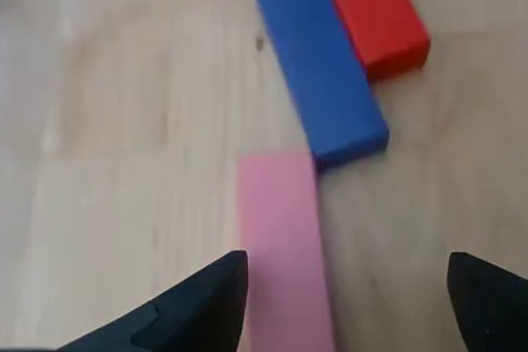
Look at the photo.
Input: Are the jaws located left of the long pink block at (290, 321) in this frame?
Output: No
Input: Looking at the picture, would you say the long pink block at (290, 321) is left or right of the red bar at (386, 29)?
Output: left
Input: If the red bar were slid to the long pink block at (290, 321), which way would it move in the image, down or up?
Output: down
